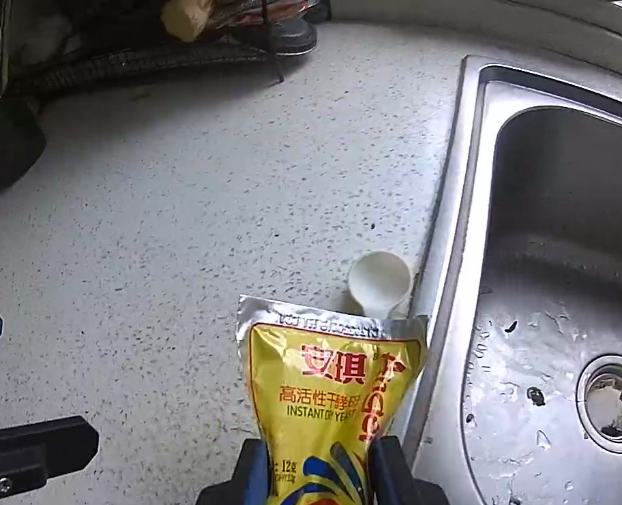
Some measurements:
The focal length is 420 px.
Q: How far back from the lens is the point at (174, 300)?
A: 8.7 inches.
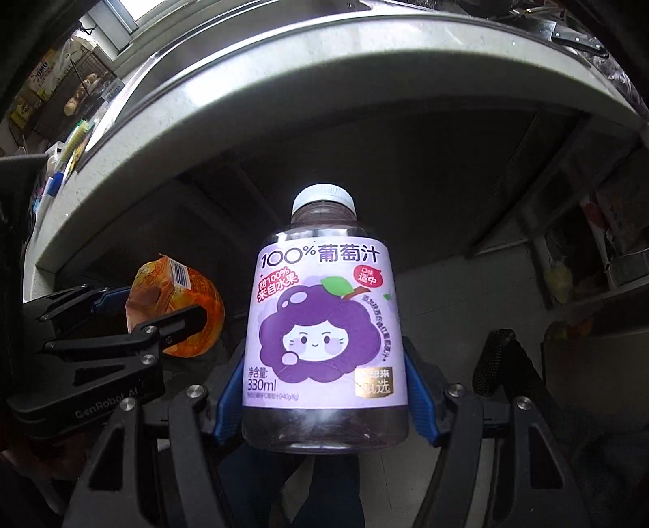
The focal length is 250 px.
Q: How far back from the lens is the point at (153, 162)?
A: 5.0 inches.
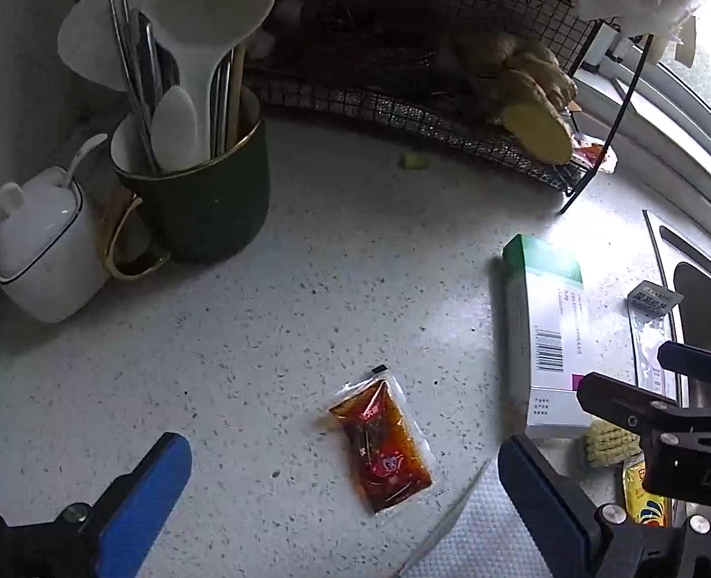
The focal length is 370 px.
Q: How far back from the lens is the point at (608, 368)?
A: 8.9 inches.
